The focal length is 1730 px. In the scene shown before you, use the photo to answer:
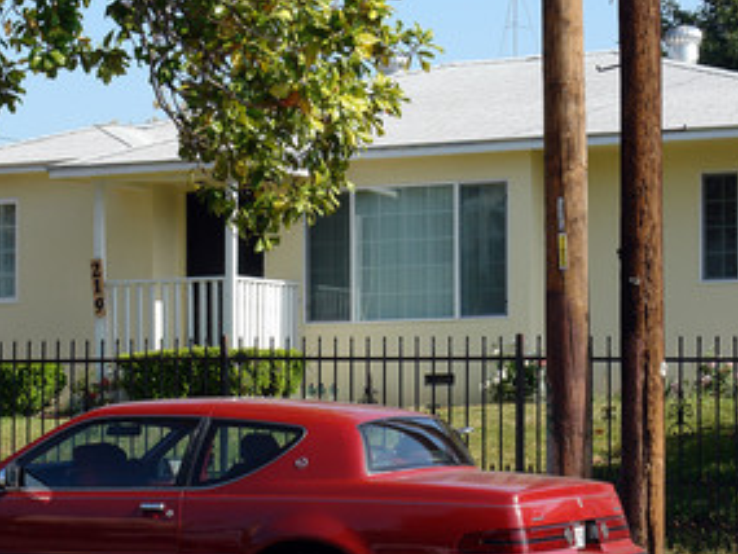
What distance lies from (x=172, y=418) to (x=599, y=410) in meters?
10.2

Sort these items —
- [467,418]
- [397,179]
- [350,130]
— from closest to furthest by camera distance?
1. [350,130]
2. [467,418]
3. [397,179]

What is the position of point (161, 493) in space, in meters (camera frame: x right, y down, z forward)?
(-1.21, 1.26, 10.07)

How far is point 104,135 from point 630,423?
16.4 metres

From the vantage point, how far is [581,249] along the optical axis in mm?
11899

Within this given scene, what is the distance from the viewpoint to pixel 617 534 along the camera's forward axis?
10178 millimetres

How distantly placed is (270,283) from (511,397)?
162 inches

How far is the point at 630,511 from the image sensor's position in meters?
11.9

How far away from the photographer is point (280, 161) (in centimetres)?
1438

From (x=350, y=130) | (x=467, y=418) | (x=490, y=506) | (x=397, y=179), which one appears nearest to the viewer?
(x=490, y=506)

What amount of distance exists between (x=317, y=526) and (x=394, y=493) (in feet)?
1.55

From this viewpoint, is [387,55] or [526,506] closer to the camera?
[526,506]

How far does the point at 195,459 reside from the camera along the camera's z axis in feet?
33.3

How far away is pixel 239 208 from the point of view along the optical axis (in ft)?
49.1

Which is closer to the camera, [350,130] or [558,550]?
[558,550]

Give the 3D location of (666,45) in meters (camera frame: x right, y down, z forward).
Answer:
(4.78, -3.71, 27.98)

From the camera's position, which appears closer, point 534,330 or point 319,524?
point 319,524

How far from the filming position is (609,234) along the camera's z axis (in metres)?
21.8

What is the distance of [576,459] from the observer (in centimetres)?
1183

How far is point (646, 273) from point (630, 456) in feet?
4.19

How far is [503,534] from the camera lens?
30.3 ft

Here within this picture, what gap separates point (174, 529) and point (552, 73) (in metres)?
4.26

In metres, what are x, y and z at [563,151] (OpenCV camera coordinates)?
(1.34, -0.86, 11.98)
